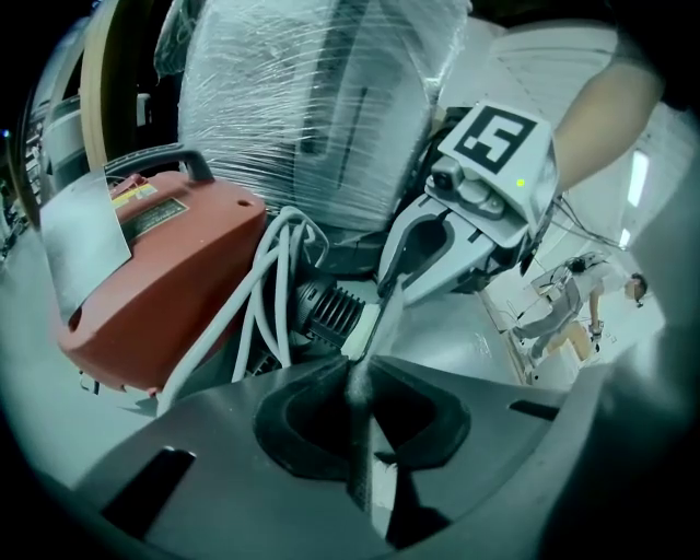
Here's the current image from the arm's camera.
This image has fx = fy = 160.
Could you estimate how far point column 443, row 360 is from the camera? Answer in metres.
~0.610 metres
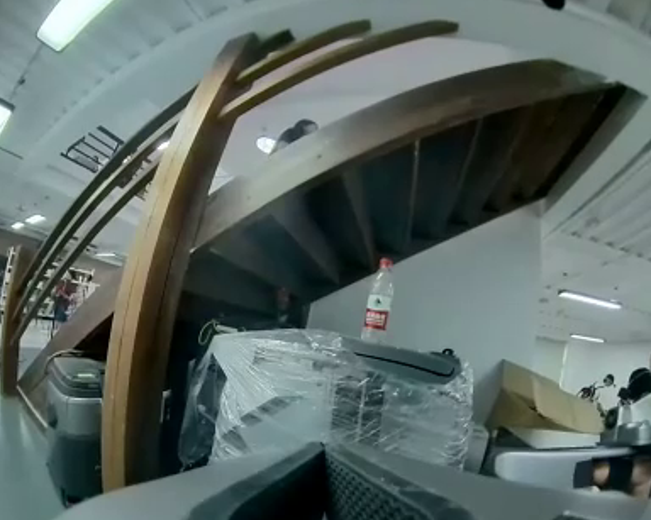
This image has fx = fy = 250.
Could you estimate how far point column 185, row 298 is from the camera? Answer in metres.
~1.203 metres
